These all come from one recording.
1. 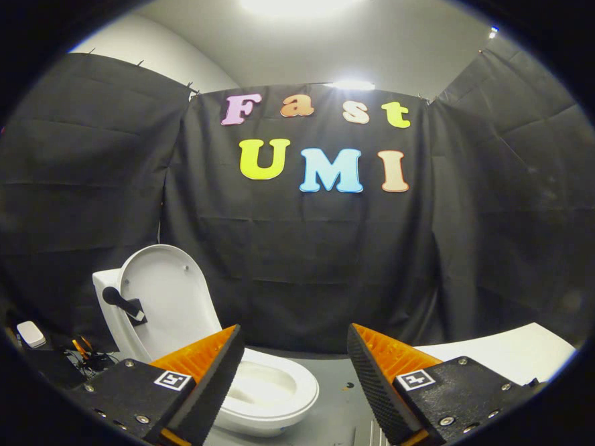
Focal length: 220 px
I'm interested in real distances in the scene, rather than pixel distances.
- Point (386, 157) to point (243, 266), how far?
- 1121 millimetres
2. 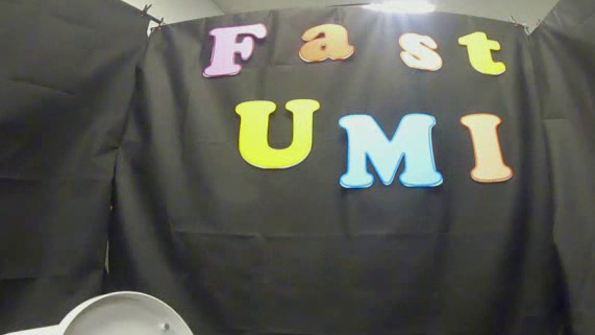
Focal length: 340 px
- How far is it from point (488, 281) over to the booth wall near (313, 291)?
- 618 millimetres
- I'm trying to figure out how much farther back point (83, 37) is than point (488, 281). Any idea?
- 199 millimetres
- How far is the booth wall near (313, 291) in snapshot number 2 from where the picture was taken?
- 1065 millimetres
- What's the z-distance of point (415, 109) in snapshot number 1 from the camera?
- 1134 millimetres
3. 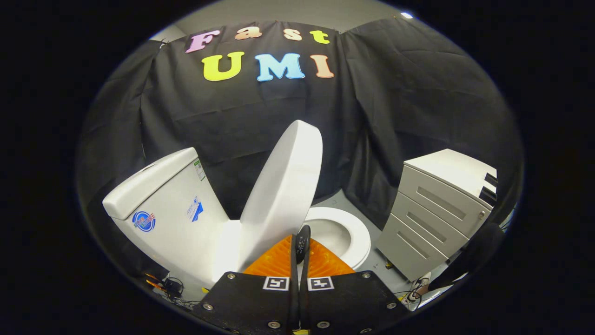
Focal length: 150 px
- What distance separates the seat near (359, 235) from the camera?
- 396 millimetres
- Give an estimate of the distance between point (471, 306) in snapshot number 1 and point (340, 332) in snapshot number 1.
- 792 millimetres
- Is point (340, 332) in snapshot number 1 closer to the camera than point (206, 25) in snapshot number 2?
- Yes
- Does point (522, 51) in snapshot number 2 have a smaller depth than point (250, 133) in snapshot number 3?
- No
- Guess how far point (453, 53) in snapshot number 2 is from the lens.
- 1230 millimetres
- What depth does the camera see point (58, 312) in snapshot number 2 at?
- 901 millimetres
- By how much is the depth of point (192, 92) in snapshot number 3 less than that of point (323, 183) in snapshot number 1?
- 515 millimetres
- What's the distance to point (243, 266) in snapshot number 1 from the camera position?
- 1228 millimetres
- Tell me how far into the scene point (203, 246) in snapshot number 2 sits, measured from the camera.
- 1169 millimetres
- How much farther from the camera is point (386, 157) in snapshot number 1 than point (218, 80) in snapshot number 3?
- 413 millimetres
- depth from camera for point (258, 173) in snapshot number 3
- 1098 millimetres
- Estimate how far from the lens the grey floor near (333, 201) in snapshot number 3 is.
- 1369 millimetres
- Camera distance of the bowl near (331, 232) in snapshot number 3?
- 501 millimetres
